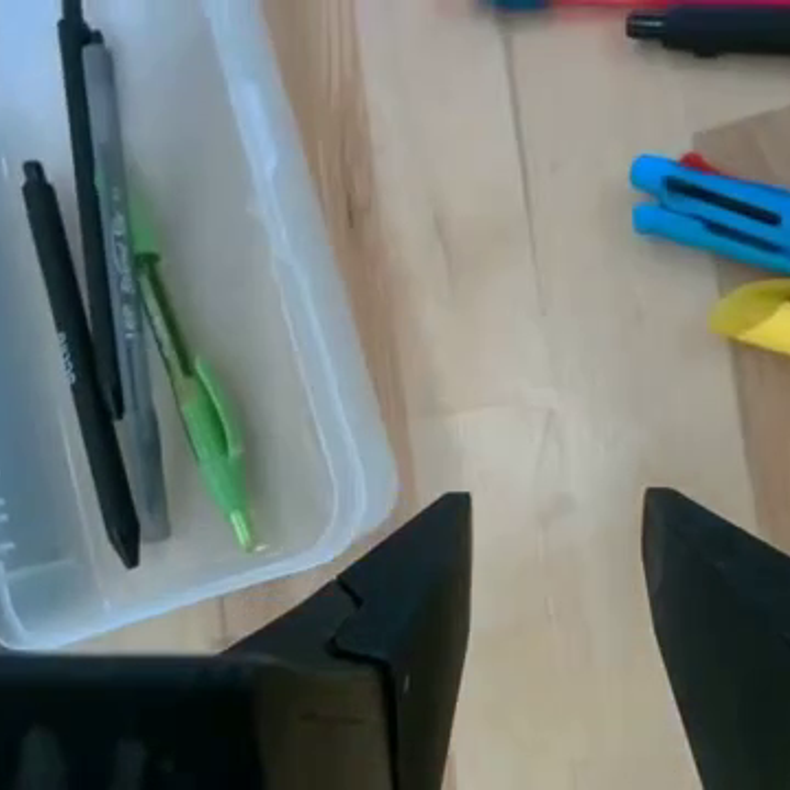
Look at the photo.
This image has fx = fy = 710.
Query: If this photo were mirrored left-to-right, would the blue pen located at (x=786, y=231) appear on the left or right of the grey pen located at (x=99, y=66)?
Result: left
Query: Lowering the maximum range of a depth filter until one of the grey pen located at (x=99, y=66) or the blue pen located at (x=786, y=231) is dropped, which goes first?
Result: the grey pen
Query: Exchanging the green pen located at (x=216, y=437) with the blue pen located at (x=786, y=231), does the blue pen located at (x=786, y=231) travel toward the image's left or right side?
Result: left
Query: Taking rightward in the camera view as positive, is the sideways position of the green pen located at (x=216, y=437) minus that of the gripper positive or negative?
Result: negative
